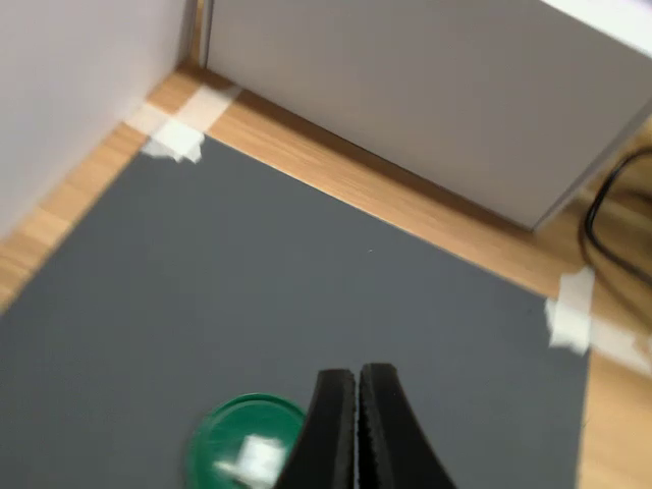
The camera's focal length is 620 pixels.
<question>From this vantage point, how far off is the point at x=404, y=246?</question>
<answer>around 49.9 centimeters</answer>
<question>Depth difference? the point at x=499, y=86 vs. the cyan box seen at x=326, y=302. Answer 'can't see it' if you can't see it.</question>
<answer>can't see it</answer>
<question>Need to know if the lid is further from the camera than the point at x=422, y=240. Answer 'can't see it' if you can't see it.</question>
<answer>no</answer>
